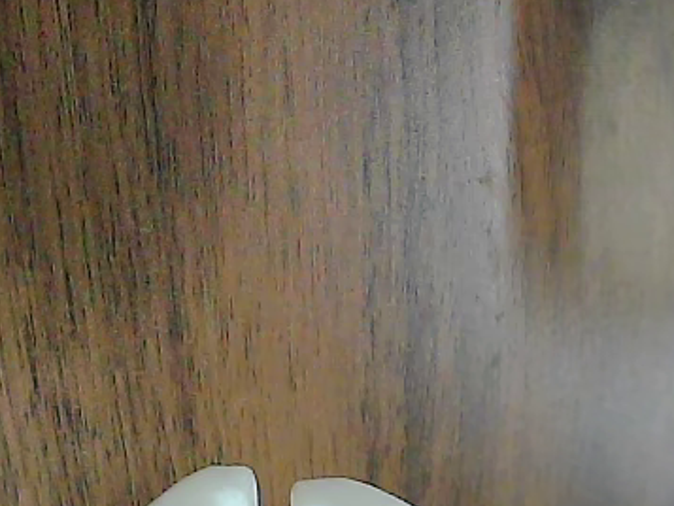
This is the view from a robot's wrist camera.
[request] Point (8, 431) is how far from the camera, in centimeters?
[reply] 9.8 cm.
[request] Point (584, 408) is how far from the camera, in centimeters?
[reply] 14.7 cm.
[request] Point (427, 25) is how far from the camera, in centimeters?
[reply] 10.7 cm.
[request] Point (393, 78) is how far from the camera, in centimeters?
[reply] 10.8 cm.
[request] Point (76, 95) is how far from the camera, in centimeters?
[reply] 8.8 cm.
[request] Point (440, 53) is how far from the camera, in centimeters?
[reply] 11.0 cm.
